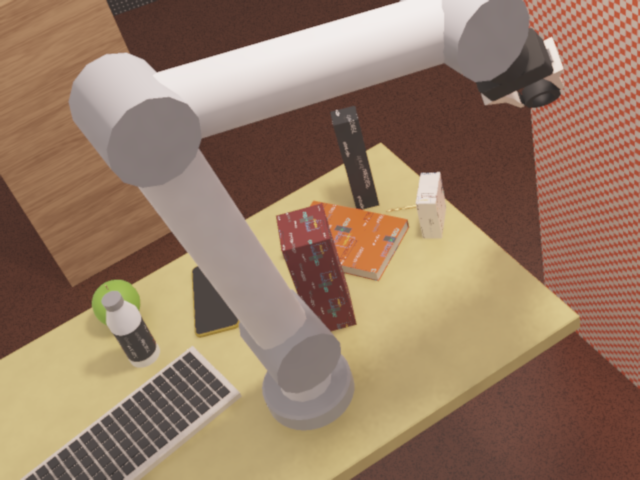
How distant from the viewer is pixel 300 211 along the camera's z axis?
4.313 ft

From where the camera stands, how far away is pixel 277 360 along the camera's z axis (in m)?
1.181

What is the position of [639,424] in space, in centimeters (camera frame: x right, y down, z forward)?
(70.4, 40.6, 202.1)

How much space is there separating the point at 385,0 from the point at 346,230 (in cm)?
211.8

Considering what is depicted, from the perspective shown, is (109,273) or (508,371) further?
(109,273)

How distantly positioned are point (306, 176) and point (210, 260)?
1811 mm

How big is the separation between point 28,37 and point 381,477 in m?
1.349

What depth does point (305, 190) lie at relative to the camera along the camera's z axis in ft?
5.376

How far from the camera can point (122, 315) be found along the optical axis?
1.364 m

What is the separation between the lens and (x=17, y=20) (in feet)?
7.245

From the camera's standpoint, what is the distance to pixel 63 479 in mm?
1305

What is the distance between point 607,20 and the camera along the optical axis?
149.0cm

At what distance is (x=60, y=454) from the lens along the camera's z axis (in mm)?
1337

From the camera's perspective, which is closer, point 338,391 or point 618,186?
point 338,391

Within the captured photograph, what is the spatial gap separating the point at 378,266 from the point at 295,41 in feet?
1.879

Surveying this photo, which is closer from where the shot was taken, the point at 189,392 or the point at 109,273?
the point at 189,392

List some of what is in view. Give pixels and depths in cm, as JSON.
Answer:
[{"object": "bottle", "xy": [130, 330], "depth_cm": 137.8}]

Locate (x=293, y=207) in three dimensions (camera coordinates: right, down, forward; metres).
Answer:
(-0.047, -0.057, 1.615)
